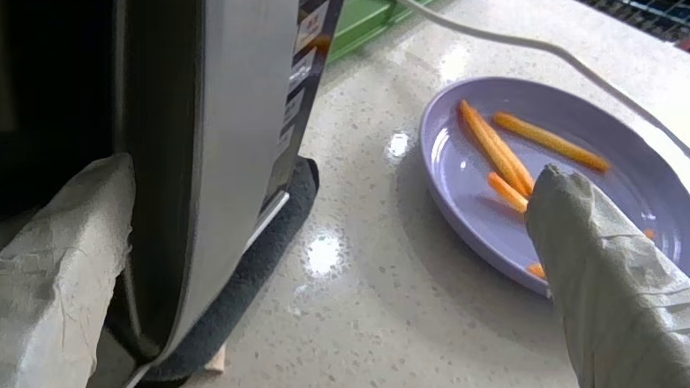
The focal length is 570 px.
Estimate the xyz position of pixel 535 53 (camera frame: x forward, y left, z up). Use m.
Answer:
(0.557, -0.174, 0.131)

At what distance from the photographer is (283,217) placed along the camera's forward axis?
1.045 feet

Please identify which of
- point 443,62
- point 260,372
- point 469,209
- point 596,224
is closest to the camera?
point 596,224

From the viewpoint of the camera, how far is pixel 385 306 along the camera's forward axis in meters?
0.325

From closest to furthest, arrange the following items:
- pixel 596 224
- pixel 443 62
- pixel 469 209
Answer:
pixel 596 224 → pixel 469 209 → pixel 443 62

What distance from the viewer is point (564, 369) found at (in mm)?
332

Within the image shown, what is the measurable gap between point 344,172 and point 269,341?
0.136 m

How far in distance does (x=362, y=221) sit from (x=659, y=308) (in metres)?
0.272

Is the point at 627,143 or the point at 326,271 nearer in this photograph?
the point at 326,271

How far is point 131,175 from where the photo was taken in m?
0.126

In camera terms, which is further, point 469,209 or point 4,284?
point 469,209

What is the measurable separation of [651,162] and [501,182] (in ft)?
0.441

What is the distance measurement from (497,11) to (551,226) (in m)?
0.520

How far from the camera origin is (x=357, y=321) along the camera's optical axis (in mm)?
314

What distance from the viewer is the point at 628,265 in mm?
101

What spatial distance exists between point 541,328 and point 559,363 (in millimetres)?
22

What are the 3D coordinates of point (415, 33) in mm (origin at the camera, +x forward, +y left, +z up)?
(525, -61, 144)

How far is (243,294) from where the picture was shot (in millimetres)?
283

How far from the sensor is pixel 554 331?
0.348 meters

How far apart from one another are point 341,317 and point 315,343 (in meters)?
0.022

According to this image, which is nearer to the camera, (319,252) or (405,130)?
(319,252)

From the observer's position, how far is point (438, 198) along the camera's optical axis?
36.3cm

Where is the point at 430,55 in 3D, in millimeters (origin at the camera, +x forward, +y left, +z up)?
(506, -71, 120)
